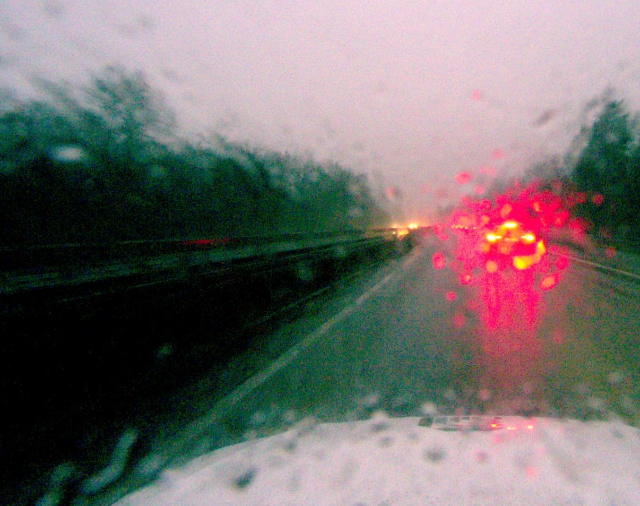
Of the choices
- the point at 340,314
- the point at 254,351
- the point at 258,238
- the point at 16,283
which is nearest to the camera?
the point at 16,283

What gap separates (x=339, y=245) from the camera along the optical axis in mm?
18734

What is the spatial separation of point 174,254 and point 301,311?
9.30ft

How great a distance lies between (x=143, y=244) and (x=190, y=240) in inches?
51.0

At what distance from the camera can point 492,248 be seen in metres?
17.1

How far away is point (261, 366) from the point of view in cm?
625

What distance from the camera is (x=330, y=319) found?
28.6 ft

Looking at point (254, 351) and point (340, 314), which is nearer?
point (254, 351)

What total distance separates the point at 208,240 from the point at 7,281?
3379 millimetres

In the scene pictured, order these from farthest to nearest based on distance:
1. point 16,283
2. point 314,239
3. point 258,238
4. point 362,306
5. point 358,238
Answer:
1. point 358,238
2. point 314,239
3. point 258,238
4. point 362,306
5. point 16,283

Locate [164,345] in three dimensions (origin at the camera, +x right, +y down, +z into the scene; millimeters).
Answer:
(-1672, 1016, 6569)

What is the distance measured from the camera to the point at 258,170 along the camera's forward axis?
11.9 metres

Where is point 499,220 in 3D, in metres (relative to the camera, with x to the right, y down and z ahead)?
(6.19, -1.09, 17.15)

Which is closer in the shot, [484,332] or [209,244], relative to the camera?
[484,332]

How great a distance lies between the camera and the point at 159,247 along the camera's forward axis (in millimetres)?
7889

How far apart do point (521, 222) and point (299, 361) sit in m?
12.8

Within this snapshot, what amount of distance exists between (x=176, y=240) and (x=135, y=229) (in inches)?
1776

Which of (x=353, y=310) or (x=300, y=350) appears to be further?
(x=353, y=310)

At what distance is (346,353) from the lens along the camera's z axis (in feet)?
21.8

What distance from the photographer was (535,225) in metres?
16.7

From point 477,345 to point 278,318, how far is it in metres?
3.94

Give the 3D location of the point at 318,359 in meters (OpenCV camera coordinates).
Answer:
(0.01, 1.25, 6.45)

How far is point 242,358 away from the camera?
6814mm
